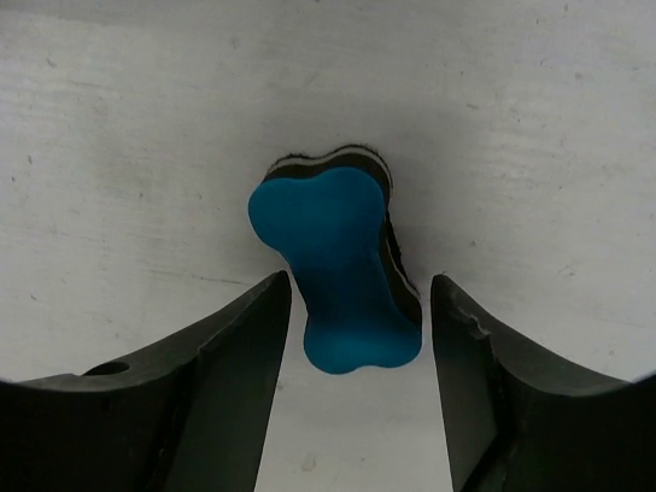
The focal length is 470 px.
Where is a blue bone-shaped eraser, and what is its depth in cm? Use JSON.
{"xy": [335, 251], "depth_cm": 13.4}
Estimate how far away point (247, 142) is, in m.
0.141
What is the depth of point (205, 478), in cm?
8.0
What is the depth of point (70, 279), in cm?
17.0
